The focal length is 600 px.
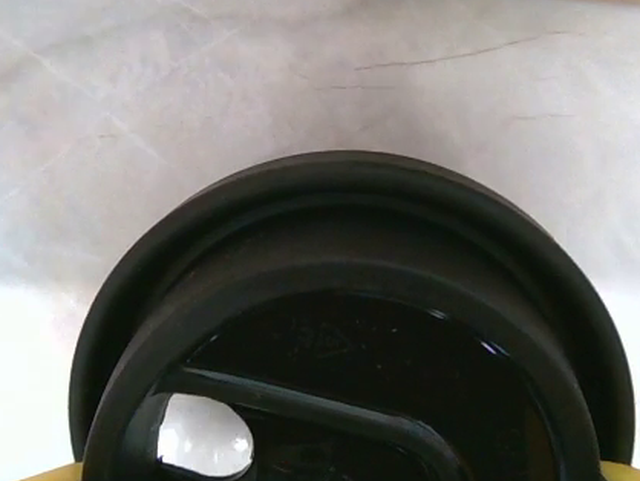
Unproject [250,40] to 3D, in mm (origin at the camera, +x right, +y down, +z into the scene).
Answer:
(-14, -39, 121)

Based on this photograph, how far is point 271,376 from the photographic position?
0.265ft

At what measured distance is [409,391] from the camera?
0.080 m

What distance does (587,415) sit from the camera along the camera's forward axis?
3.03 inches

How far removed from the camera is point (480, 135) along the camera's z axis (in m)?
0.123

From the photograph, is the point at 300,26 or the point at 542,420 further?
the point at 300,26

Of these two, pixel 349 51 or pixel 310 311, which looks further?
pixel 349 51

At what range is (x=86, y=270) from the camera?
0.131 meters

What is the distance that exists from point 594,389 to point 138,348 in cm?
6.9

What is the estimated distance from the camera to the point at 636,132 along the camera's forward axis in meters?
0.122

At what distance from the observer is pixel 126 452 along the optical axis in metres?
0.081

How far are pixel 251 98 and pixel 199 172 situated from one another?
0.019m

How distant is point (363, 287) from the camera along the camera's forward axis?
74 millimetres

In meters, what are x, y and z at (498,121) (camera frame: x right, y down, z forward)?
(0.036, -0.024, 0.123)

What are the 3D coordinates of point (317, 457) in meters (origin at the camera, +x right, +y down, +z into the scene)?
(0.000, 0.031, 0.084)

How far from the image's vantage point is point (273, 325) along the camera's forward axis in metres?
0.079

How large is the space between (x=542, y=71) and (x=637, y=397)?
0.076m

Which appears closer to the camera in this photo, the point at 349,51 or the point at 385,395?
the point at 385,395

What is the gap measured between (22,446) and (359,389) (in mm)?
99
